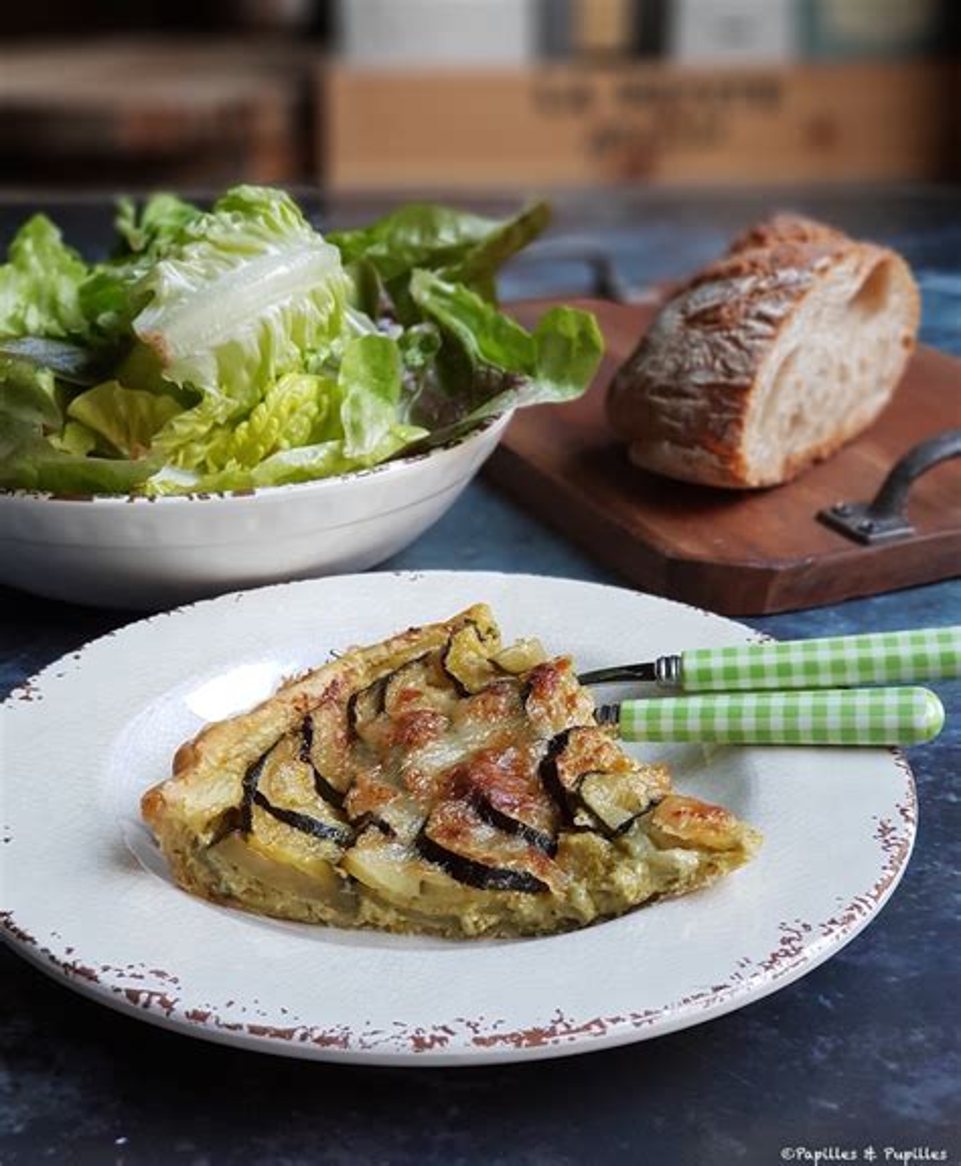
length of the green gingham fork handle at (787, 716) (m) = 0.098
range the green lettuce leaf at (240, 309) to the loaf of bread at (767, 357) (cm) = 22.3
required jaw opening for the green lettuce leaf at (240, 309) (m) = 0.066
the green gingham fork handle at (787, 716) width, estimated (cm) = 1.4
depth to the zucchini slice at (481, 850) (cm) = 72.2
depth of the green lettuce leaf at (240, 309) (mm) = 929
